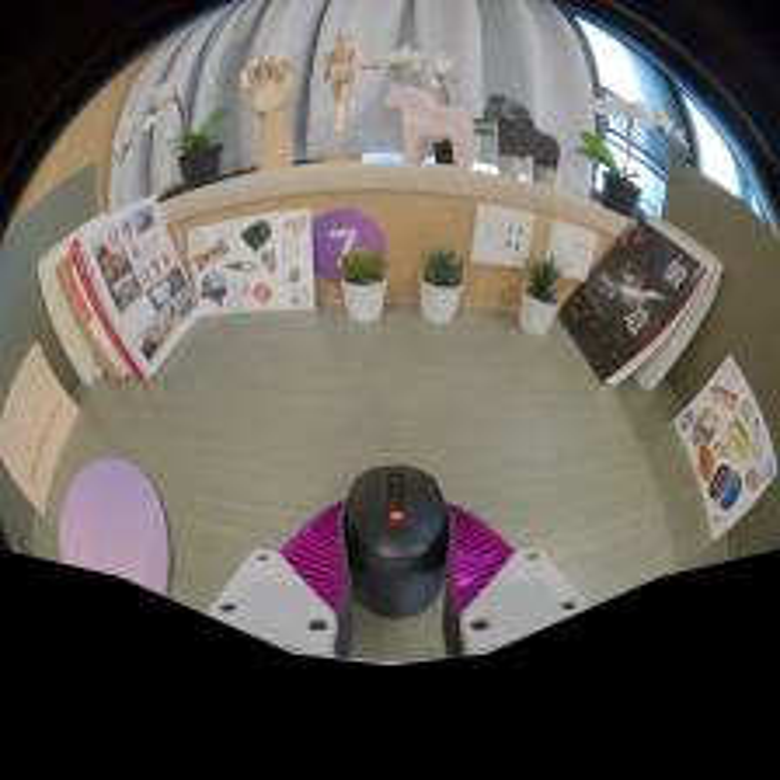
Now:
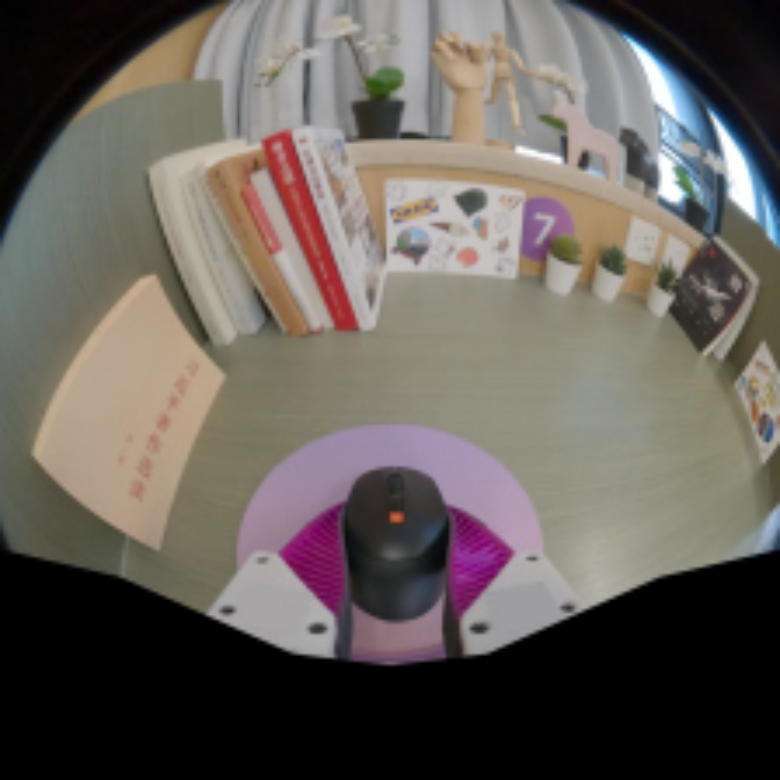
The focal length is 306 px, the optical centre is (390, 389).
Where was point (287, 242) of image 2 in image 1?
[93, 313]
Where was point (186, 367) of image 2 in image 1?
[55, 404]
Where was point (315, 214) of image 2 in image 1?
[96, 293]
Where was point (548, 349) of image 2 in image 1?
[280, 395]
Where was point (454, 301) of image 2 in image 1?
[227, 343]
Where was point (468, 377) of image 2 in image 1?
[183, 425]
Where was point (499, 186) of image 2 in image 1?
[284, 211]
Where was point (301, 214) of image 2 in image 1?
[92, 295]
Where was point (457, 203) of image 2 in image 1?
[244, 240]
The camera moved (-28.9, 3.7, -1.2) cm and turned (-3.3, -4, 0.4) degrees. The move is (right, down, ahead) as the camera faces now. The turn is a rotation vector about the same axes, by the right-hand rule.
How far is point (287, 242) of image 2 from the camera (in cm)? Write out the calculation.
In image 1: (93, 313)
Lens distortion: too large to triangulate
Depth by eye ≈ 27.7 cm
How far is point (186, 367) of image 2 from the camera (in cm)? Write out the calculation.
In image 1: (55, 404)
Lens distortion: too large to triangulate
Depth by eye ≈ 26.4 cm
